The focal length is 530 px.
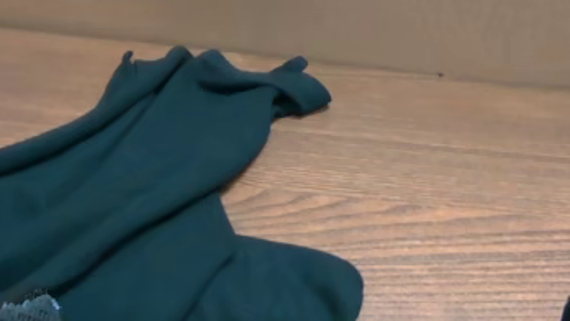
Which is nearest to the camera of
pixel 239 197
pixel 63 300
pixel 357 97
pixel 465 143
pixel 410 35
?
pixel 63 300

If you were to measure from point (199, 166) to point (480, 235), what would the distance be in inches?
8.35

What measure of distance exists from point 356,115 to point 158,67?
0.639 ft

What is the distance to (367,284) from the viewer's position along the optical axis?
0.336m

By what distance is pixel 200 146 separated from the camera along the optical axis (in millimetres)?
424

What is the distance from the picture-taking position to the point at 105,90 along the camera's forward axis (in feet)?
1.587

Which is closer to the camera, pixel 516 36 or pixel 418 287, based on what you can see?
pixel 418 287

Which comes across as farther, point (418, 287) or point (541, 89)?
point (541, 89)

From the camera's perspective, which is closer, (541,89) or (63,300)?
(63,300)

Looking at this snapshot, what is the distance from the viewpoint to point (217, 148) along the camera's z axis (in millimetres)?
424

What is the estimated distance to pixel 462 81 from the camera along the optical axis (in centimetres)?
61.2

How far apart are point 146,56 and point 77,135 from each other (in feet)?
0.613

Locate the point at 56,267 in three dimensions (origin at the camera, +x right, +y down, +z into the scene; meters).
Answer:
(-0.122, 0.057, 0.294)

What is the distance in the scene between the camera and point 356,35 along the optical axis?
592 mm

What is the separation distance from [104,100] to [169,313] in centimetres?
23.5

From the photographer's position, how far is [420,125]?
514 mm

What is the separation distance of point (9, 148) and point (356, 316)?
10.59 inches

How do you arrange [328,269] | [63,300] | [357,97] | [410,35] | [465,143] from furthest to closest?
[410,35] > [357,97] > [465,143] > [328,269] > [63,300]

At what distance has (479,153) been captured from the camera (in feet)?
1.574

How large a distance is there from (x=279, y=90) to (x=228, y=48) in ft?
0.505

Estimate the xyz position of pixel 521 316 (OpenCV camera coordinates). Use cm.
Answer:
(14.4, 9.5, 32.4)

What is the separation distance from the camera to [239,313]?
299 millimetres

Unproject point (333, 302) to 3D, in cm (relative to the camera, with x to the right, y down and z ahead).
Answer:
(2.8, 8.0, 30.5)
